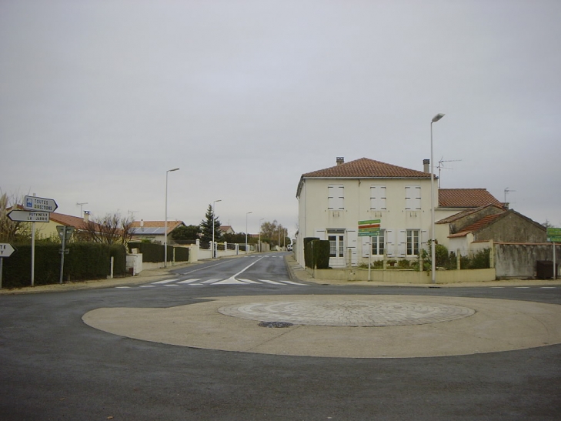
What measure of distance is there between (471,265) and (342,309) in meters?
16.7

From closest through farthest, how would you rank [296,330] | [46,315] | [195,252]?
1. [296,330]
2. [46,315]
3. [195,252]

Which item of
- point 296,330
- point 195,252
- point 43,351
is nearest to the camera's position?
point 43,351

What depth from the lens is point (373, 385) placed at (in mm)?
5764

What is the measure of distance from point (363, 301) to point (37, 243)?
15.2m

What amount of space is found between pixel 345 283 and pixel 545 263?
426 inches

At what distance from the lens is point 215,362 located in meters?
6.87

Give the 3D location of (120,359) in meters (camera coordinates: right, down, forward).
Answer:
(-2.32, 2.15, 7.04)

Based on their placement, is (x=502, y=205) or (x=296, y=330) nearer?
(x=296, y=330)

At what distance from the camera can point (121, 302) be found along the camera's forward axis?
48.1ft

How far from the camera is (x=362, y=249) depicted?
37.0 metres

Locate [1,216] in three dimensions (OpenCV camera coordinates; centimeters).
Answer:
(-1399, 31, 2436)

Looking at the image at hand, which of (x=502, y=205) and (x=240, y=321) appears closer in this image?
(x=240, y=321)

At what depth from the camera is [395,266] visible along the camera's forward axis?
29.2 meters

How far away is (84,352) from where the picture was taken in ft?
24.6

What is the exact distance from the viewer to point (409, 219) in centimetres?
3805

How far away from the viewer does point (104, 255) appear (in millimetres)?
26304

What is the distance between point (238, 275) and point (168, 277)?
172 inches

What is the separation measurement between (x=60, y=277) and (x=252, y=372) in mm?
18657

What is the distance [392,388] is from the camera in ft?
18.5

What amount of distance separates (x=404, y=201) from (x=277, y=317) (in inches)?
1138

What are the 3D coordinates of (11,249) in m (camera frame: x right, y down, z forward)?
(-10.71, 1.57, 19.38)

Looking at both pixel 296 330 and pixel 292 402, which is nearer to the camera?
pixel 292 402
